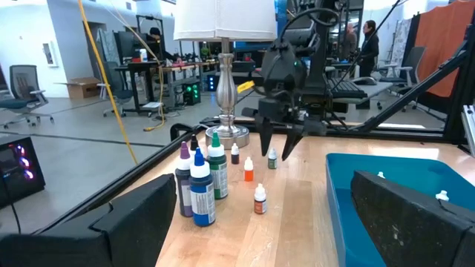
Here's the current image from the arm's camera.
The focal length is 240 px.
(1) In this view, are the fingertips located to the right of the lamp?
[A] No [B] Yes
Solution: B
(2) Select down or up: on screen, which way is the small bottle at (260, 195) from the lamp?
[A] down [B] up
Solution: A
